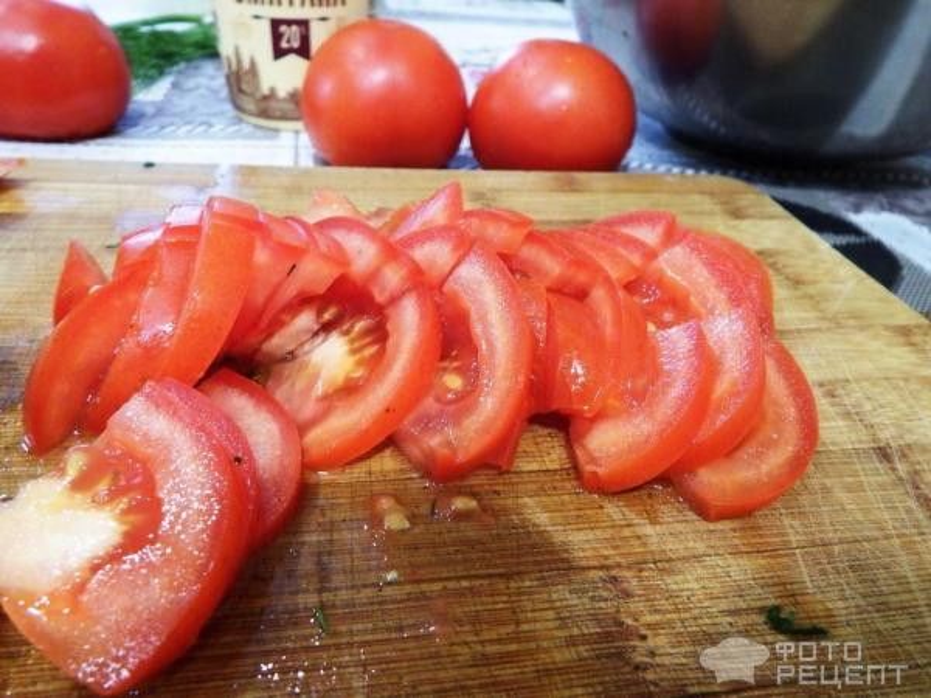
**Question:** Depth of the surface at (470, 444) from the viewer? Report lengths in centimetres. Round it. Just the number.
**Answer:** 26

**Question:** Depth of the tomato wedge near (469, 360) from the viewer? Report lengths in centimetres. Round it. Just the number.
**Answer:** 28

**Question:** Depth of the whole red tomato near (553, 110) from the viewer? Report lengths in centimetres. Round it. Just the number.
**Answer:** 41

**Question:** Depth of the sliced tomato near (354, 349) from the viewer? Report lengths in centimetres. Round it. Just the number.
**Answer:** 27

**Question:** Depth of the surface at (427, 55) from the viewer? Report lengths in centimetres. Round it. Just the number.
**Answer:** 41

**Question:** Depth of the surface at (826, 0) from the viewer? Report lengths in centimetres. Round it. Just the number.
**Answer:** 37

